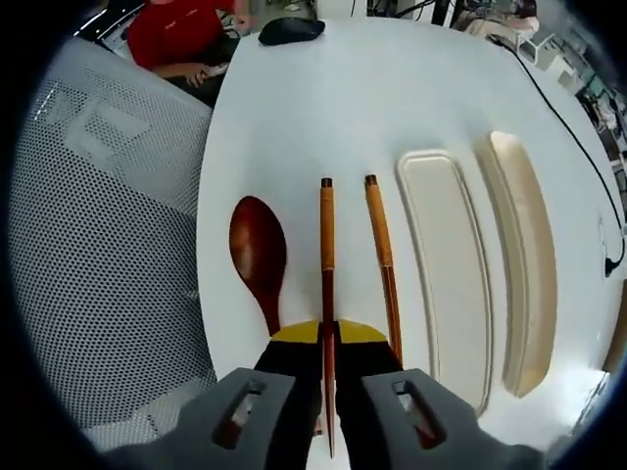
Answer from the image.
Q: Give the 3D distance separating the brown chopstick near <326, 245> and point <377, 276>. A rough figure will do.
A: ~4 centimetres
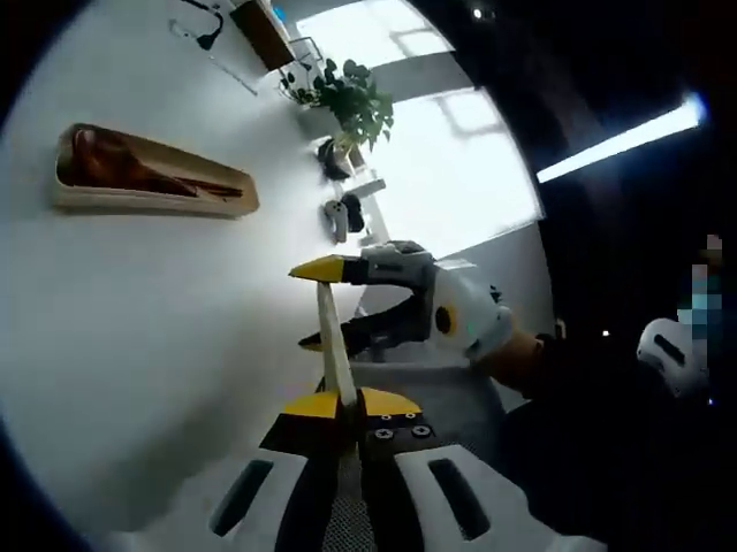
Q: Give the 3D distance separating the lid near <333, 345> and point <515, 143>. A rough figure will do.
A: ~328 centimetres
